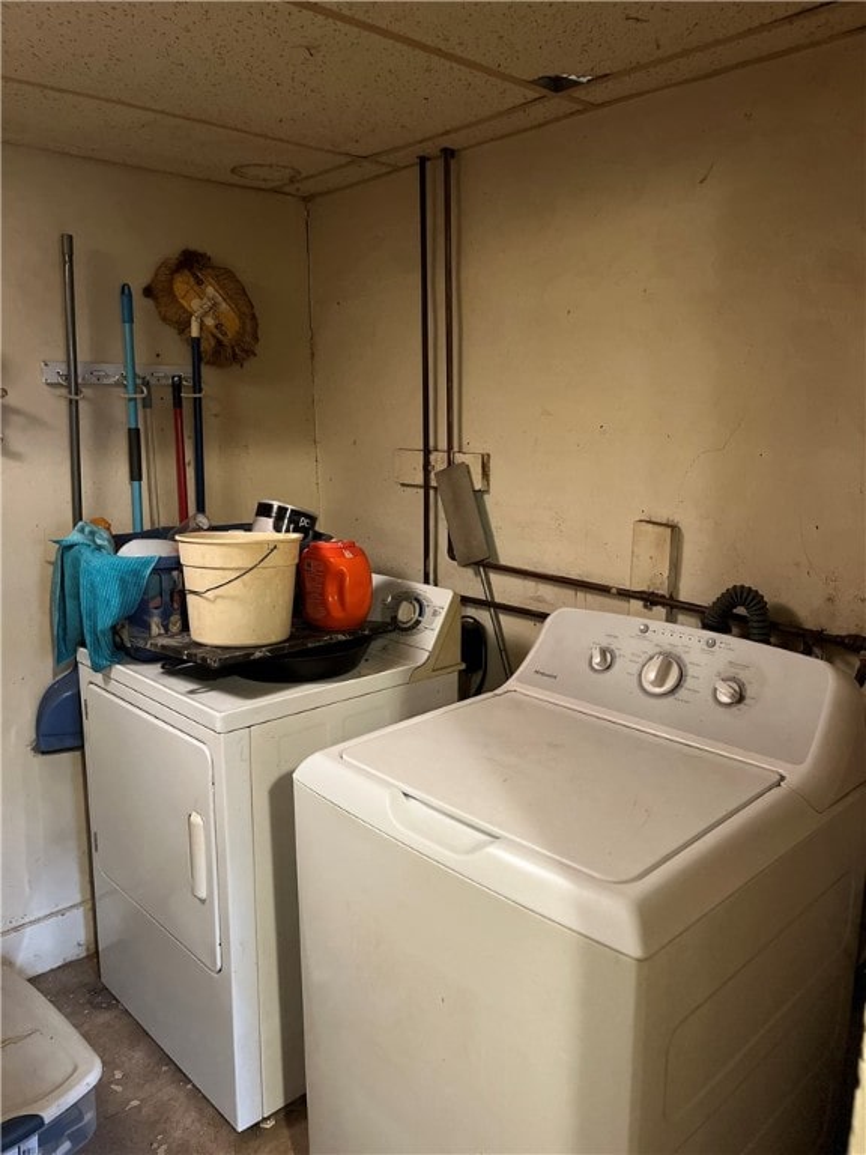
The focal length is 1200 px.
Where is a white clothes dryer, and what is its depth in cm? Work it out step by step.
Pixel: (229, 838)
Edge pixels: (161, 1045), (378, 576)
Apparent span = √((378 - 161)² + (1045 - 576)²) = 517 px
Real span ≈ 104.4 cm
Distance = focal length × real span / apparent span = 1200 × 104.4 / 517 = 242.3 cm
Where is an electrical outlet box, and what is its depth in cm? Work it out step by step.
Pixel: (653, 566)
Edge pixels: (650, 617), (656, 522)
Apparent span = √((656 - 650)² + (617 - 522)²) = 95 px
Real span ≈ 19.6 cm
Distance = focal length × real span / apparent span = 1200 × 19.6 / 95 = 247.6 cm
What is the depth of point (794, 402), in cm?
224.9
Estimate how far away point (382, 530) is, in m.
3.142
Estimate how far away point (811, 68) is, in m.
2.155
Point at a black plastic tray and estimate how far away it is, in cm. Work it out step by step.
Pixel: (260, 653)
Edge pixels: (143, 647), (396, 629)
Apparent span = √((396 - 143)² + (647 - 629)²) = 254 px
Real span ≈ 49.9 cm
Distance = focal length × real span / apparent span = 1200 × 49.9 / 254 = 235.7 cm
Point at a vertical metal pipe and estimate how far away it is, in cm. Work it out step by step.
Pixel: (424, 367)
Edge pixels: (421, 157), (427, 584)
Apparent span = √((427 - 421)² + (584 - 157)²) = 427 px
Real span ≈ 104.4 cm
Distance = focal length × real span / apparent span = 1200 × 104.4 / 427 = 293.4 cm
